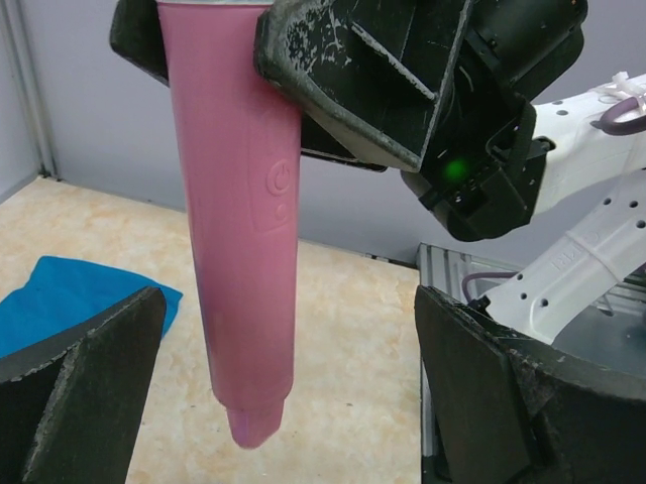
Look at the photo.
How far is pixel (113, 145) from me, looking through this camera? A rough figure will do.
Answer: 77 centimeters
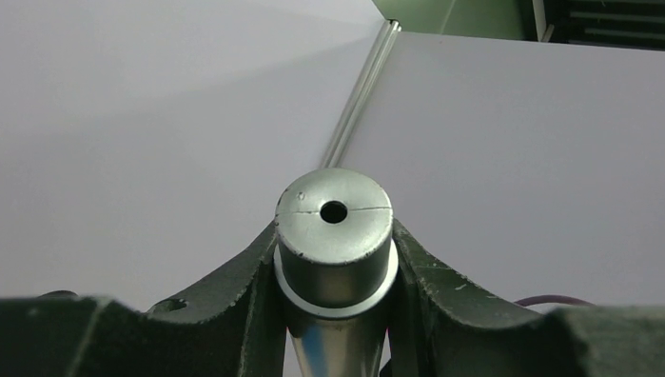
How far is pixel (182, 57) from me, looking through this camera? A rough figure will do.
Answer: 62 centimeters
